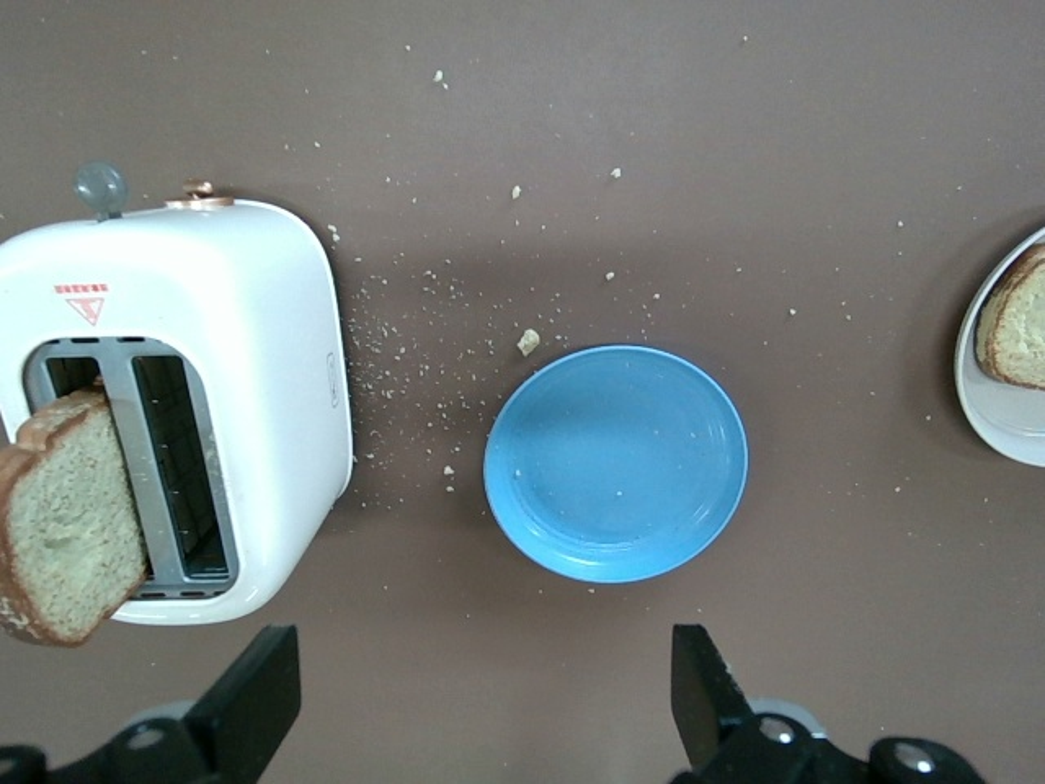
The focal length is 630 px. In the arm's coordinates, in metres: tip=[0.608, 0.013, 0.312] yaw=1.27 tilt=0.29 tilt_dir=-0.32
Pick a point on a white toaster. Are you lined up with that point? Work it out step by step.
White toaster: at (221, 327)
Going straight down, the gripper lands at: (514, 325)
Offset right in the picture ≈ -0.136 m
Offset up in the picture ≈ 0.043 m
Picture right, in the arm's axes = (cos(yaw), sin(yaw)) = (cos(1.27), sin(1.27)) = (0.296, 0.955)
Picture up, in the arm's axes = (-sin(yaw), cos(yaw)) = (-0.955, 0.296)
Move = offset right · picture right + offset up · picture up = -0.136 · (0.296, 0.955) + 0.043 · (-0.955, 0.296) = (-0.081, -0.117) m
Goal = tip + move = (0.608, 0.013) + (-0.081, -0.117) = (0.527, -0.104) m
Distance to move = √((-0.081)² + (-0.117)²) = 0.142 m
Lined up (within 0.02 m)? 0.142 ≥ 0.02, so no
